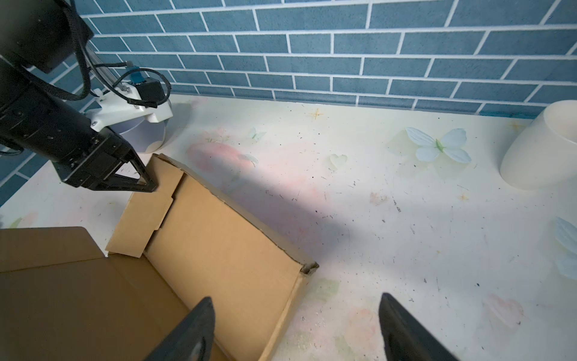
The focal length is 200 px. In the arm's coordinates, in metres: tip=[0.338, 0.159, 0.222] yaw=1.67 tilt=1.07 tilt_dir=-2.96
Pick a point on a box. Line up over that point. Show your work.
Box: at (197, 256)
Going straight down, the gripper lands at: (314, 324)
Offset right in the picture ≈ -0.167 m
Offset up in the picture ≈ 0.076 m
Picture right, in the arm's axes = (cos(yaw), sin(yaw)) = (cos(1.67), sin(1.67)) = (-0.099, 0.995)
Picture up, in the arm's axes = (-sin(yaw), cos(yaw)) = (-0.995, -0.099)
Move = offset right × picture right + offset up × picture up = -0.167 × (-0.099, 0.995) + 0.076 × (-0.995, -0.099) = (-0.059, -0.174) m
Goal = tip + move = (0.338, 0.159) + (-0.059, -0.174) = (0.279, -0.015) m
Length of the move = √((-0.059)² + (-0.174)²) = 0.184 m
Lined up to begin with (within 0.02 m)? 0.184 ≥ 0.02, so no
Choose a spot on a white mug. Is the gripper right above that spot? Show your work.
White mug: at (532, 152)
Going straight down, the gripper lands at: (314, 324)
Offset right in the picture ≈ 0.324 m
Offset up in the picture ≈ 0.195 m
Picture right, in the arm's axes = (cos(yaw), sin(yaw)) = (cos(1.67), sin(1.67)) = (-0.099, 0.995)
Picture up, in the arm's axes = (-sin(yaw), cos(yaw)) = (-0.995, -0.099)
Move = offset right × picture right + offset up × picture up = 0.324 × (-0.099, 0.995) + 0.195 × (-0.995, -0.099) = (-0.226, 0.303) m
Goal = tip + move = (0.338, 0.159) + (-0.226, 0.303) = (0.112, 0.462) m
Length of the move = √((-0.226)² + 0.303²) = 0.378 m
Lined up (within 0.02 m)? 0.378 ≥ 0.02, so no
